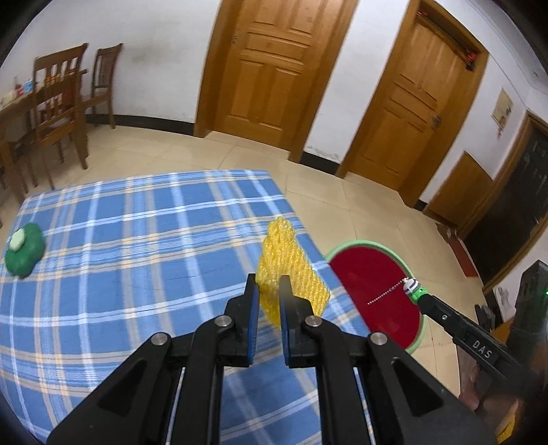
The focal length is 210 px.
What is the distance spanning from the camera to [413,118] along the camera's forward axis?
1495 millimetres

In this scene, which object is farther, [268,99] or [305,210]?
[268,99]

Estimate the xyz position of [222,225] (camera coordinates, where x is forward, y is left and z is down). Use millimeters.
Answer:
(303, 72, -2)

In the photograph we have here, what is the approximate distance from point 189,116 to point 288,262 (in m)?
1.913

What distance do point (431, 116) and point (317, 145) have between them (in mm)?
1284

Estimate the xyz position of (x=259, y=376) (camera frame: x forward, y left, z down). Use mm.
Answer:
(172, 12, 150)

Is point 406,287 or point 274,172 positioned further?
point 274,172

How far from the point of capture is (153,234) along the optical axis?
25.8 cm

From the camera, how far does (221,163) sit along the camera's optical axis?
147.3 cm

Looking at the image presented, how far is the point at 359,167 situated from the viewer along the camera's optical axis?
1.953m

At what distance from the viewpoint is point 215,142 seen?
1695 mm

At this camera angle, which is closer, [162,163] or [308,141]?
[162,163]

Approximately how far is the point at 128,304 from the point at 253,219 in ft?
0.720

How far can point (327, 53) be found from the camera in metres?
1.126

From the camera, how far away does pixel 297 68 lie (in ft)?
4.566

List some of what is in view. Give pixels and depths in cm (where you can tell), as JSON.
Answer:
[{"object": "red bin", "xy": [373, 281], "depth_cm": 44.3}, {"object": "blue checked tablecloth", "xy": [137, 223], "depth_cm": 26.2}, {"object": "yellow foam net", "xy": [290, 270]}]

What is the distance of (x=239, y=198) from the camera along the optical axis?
1.171ft

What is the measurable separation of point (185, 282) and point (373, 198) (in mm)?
1874
